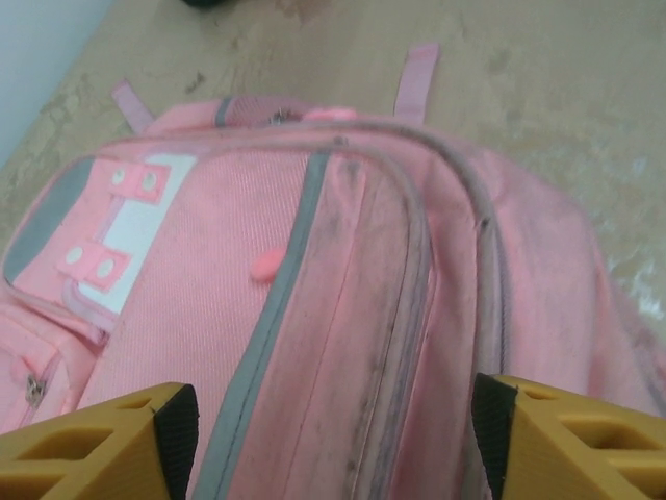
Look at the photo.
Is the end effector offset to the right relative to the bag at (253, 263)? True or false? True
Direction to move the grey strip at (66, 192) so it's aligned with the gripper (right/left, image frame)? Right
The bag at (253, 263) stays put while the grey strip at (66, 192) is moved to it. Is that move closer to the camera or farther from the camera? Closer
